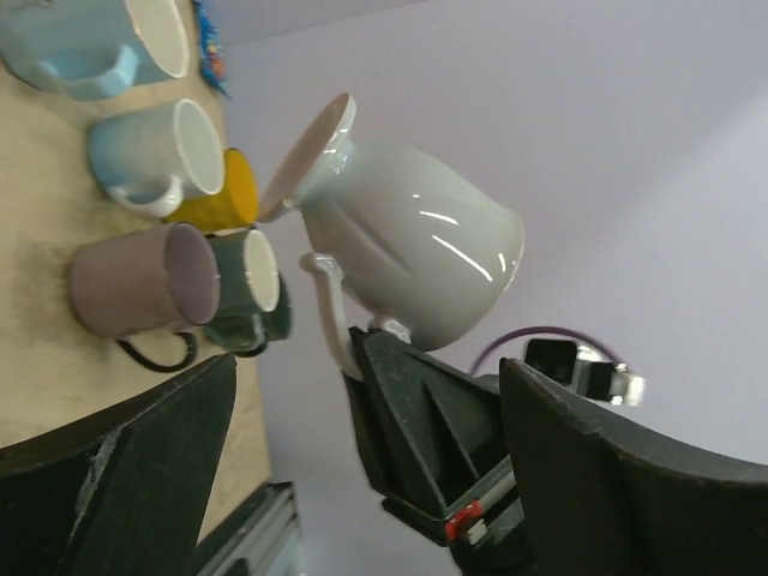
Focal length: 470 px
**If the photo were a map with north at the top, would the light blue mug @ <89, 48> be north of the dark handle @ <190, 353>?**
yes

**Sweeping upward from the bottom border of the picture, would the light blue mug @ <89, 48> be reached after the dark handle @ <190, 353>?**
yes

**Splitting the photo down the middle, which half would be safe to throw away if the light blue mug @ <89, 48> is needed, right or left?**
right

